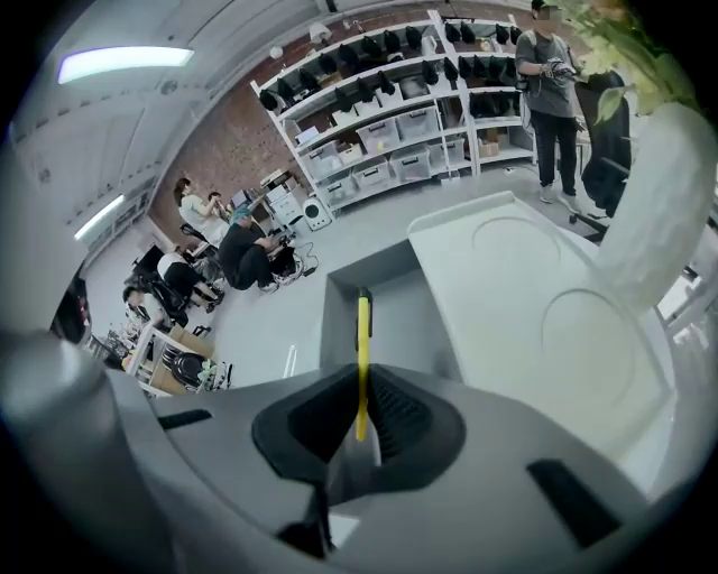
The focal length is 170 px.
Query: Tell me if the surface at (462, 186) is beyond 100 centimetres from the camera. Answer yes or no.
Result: Yes
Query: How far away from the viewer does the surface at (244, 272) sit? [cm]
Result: 145
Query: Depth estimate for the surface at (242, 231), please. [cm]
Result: 142
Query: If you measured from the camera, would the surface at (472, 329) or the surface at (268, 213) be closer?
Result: surface at (472, 329)
